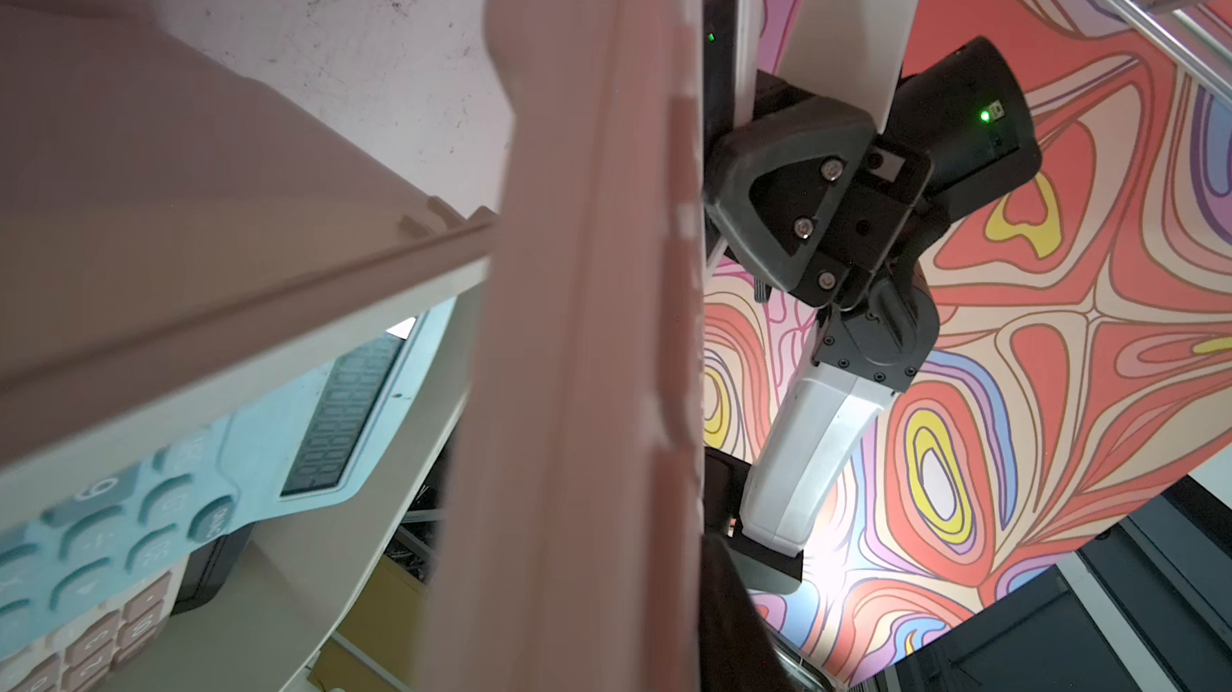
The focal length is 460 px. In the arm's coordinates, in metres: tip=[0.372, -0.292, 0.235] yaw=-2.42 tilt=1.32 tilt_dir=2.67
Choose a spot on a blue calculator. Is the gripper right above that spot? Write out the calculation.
Blue calculator: pixel (291, 455)
Spot straight below the gripper: (183, 212)
Offset right in the image ≈ -0.072 m, after correcting for the viewing angle (in raw pixels, the point is right of the landing spot)
Offset up in the image ≈ -0.062 m
Image right, in the arm's axes = (cos(yaw), sin(yaw)) = (cos(-2.42), sin(-2.42)) = (-0.751, -0.661)
Image up, in the arm's axes = (-sin(yaw), cos(yaw)) = (0.661, -0.751)
Move = offset right × image right + offset up × image up = -0.072 × (-0.751, -0.661) + (-0.062) × (0.661, -0.751) = (0.013, 0.094) m
New position = tip + move = (0.372, -0.292) + (0.013, 0.094) = (0.385, -0.198) m
Length of the move = √(0.013² + 0.094²) = 0.095 m
Lined up (within 0.02 m)? 0.095 ≥ 0.02, so no
